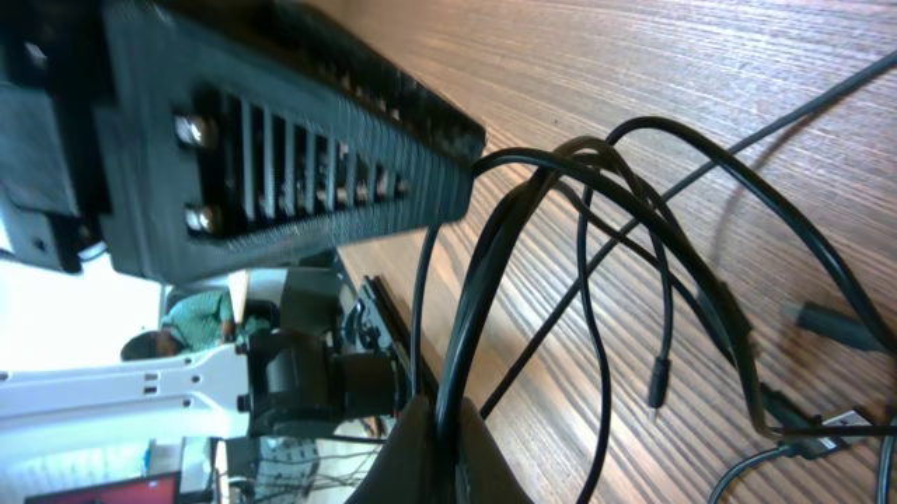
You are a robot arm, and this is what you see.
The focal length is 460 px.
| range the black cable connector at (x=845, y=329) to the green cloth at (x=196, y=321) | 2700 millimetres |
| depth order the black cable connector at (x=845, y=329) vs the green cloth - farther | the green cloth |
